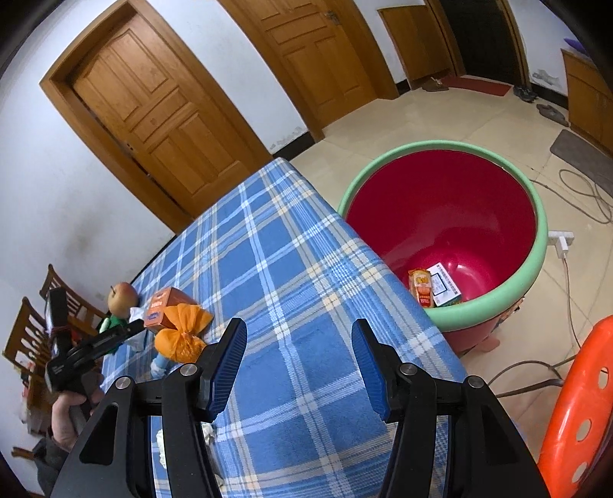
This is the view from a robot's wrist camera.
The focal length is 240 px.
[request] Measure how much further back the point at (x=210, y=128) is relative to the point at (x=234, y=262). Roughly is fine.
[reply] 50 inches
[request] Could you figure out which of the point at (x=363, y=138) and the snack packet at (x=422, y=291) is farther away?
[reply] the point at (x=363, y=138)
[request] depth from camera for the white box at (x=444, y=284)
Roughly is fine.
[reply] 14 inches
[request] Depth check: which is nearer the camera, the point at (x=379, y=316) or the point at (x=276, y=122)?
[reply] the point at (x=379, y=316)
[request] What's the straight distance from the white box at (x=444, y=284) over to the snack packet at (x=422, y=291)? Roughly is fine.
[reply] 2 inches
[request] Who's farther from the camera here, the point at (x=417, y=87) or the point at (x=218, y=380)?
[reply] the point at (x=417, y=87)
